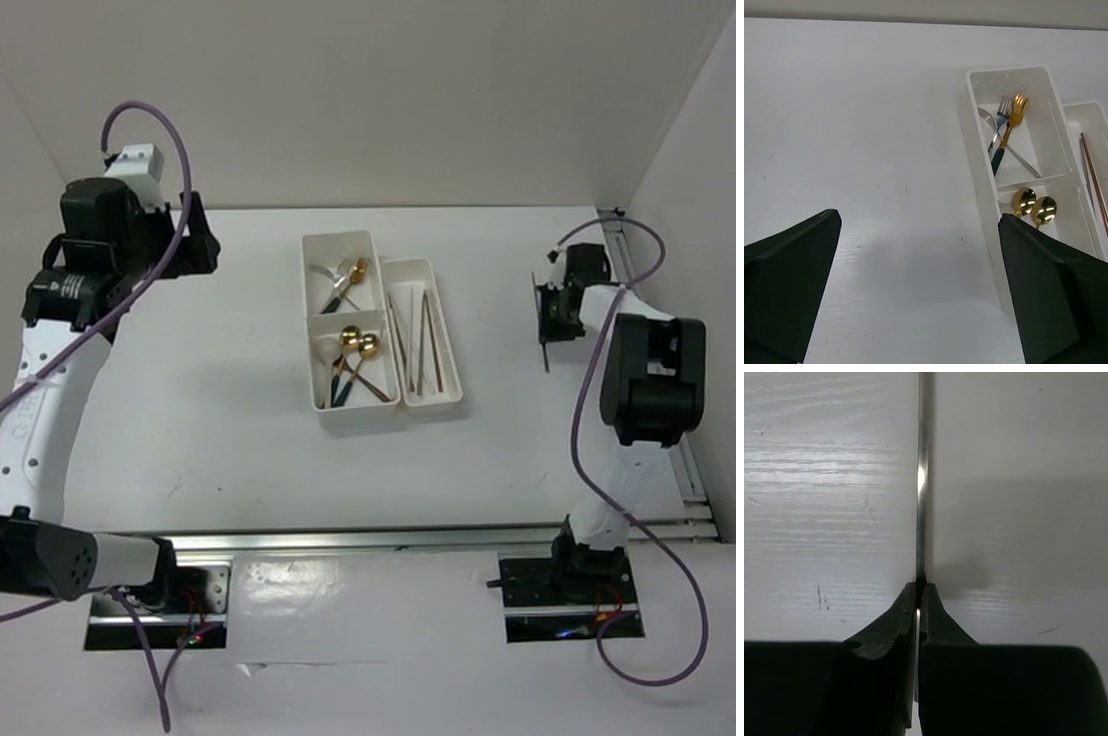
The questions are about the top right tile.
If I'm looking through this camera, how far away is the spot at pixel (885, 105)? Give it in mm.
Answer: Approx. 503 millimeters.
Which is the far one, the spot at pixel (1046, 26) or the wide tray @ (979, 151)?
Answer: The spot at pixel (1046, 26).
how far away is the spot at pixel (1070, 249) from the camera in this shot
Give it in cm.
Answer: Approx. 9.6 centimeters.
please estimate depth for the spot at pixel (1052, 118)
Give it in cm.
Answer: Approx. 46.1 centimeters.
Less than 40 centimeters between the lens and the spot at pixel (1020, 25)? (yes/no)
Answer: No.
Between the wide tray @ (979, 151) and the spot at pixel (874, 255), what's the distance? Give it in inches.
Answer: Approx. 8.6 inches.
